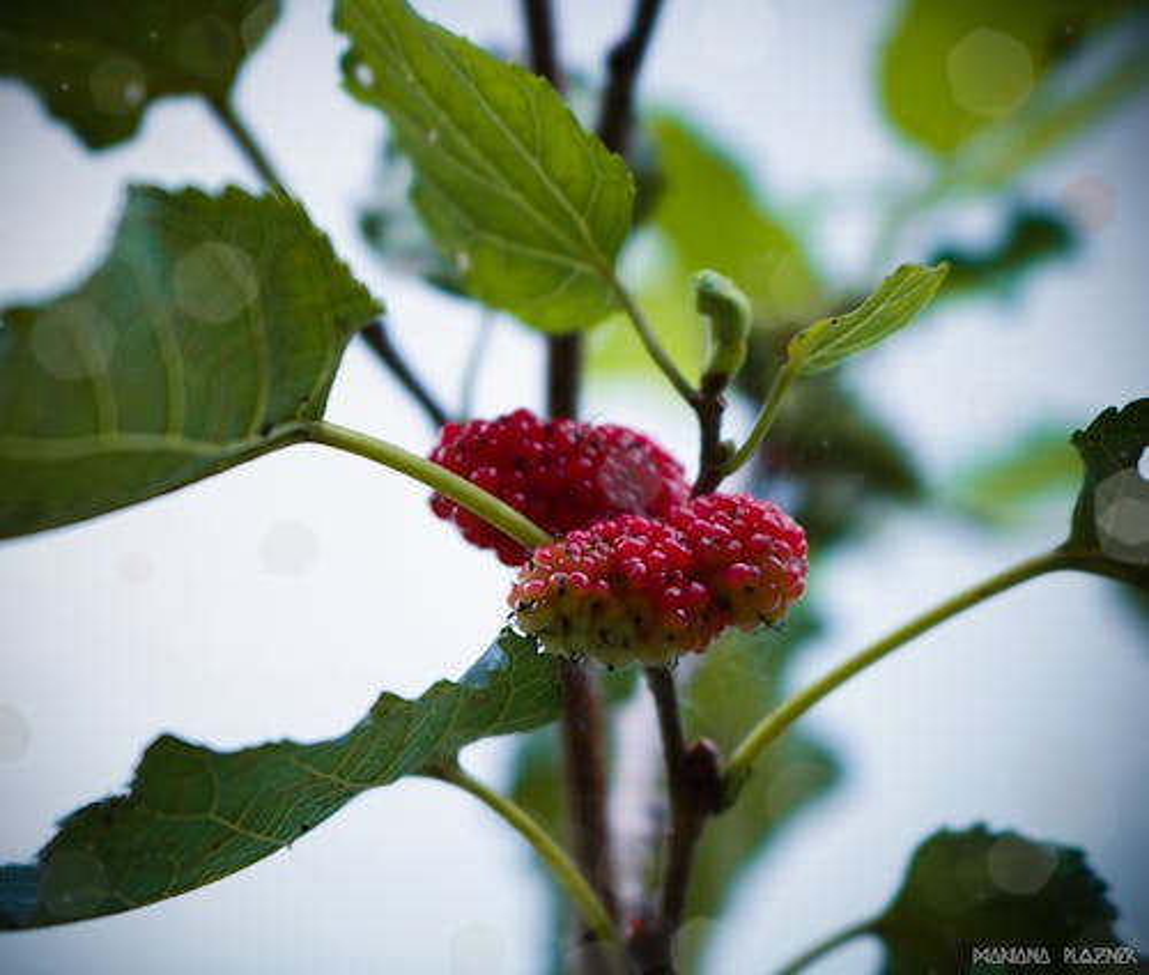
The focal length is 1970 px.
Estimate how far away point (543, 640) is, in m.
0.15
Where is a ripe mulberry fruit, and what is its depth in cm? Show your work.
Pixel: (662, 580)
Opposite edges: (515, 612), (805, 548)
Span in pixels = √((805 - 515)² + (612 - 548)²) = 297 px
Real span ≈ 2.3 cm
Distance from the camera = focal length × real span / span in pixels = 1970 × 2.3 / 297 = 15.3 cm
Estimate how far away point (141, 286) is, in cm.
14.4
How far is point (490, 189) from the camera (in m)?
0.19
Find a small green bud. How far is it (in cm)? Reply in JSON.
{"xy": [722, 327], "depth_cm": 16.4}
